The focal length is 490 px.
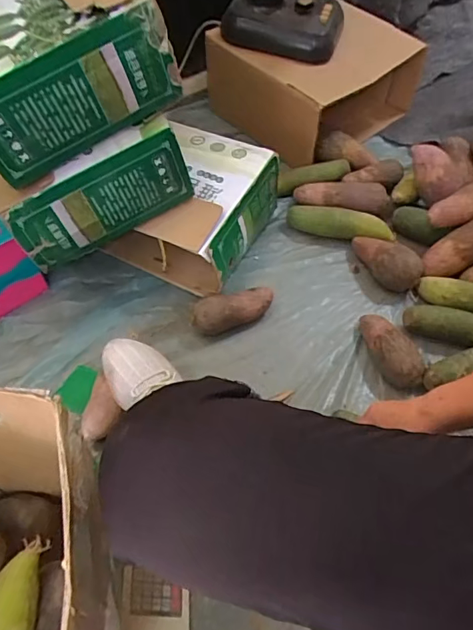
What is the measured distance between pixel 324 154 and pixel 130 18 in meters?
0.557

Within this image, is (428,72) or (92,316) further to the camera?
(428,72)

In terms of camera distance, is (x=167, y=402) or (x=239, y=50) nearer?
(x=167, y=402)

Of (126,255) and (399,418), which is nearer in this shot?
(399,418)

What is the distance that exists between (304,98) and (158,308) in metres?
0.516

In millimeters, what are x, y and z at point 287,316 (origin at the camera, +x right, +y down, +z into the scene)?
(89, 3, 845)

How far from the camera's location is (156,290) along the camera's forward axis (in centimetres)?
88.5

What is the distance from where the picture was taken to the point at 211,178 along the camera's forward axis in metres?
0.835

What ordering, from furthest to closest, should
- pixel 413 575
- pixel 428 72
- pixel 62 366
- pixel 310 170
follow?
pixel 428 72
pixel 310 170
pixel 62 366
pixel 413 575

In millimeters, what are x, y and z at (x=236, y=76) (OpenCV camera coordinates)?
(-1, -524, 1065)

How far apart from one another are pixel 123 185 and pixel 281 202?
0.417 metres

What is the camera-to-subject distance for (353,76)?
1.034 metres

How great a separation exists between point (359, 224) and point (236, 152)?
10.95 inches

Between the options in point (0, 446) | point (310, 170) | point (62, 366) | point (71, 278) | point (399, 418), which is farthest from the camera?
point (310, 170)

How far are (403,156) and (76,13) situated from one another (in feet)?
2.543

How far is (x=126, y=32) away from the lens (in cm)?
57.3

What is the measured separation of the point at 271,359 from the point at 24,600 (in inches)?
19.18

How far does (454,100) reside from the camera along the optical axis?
123.8 cm

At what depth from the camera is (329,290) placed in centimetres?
88.8

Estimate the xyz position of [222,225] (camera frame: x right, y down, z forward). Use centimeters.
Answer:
(-2.2, -14.5, 78.3)

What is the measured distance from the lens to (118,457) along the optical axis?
270 mm

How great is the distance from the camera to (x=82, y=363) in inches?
31.33

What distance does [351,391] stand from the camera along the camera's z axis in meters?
0.751
